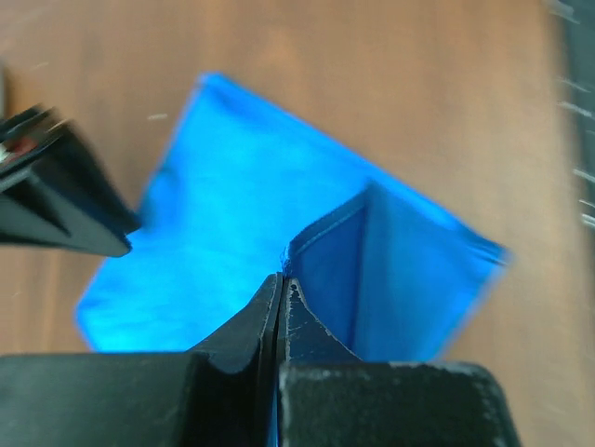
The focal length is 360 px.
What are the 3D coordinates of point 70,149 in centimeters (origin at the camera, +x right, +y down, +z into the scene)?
(-15.7, -5.2, 24.2)

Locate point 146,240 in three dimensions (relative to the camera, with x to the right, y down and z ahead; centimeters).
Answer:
(-13.0, 1.2, 29.8)

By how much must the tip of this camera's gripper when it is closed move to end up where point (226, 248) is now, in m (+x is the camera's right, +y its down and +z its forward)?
(-0.048, -0.009, 0.114)

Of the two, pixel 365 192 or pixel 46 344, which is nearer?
pixel 365 192

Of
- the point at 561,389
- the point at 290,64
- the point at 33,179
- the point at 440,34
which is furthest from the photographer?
the point at 290,64

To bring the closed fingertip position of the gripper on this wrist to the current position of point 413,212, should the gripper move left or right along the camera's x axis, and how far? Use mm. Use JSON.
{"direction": "right", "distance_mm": 72}

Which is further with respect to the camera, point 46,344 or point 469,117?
point 46,344

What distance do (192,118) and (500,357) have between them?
10.51 inches

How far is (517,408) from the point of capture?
17.7cm

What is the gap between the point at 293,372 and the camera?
0.033 m

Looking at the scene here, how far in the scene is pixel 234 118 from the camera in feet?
0.891

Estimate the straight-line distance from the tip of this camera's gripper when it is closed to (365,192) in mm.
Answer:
99

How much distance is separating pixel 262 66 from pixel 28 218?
7.35 inches

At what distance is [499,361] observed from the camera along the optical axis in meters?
0.183

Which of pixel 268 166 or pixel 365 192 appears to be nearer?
pixel 365 192

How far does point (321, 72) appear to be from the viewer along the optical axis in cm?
25.1

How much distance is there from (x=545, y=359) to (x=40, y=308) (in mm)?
422

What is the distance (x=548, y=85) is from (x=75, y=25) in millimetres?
459

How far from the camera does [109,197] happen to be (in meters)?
0.260

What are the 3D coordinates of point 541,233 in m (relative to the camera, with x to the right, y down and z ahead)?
(0.121, 0.003, 0.183)

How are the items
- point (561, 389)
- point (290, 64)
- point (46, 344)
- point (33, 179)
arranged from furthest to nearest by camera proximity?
point (46, 344) → point (290, 64) → point (33, 179) → point (561, 389)

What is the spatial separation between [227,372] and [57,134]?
0.251 m

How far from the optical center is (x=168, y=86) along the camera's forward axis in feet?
1.038

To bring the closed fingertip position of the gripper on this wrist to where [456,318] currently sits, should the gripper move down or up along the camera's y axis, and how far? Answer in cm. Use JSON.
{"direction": "down", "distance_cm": 2.5}

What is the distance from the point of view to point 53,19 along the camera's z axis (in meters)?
0.419

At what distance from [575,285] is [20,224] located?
1.005 feet

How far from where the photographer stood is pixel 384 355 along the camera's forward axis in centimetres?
20.6
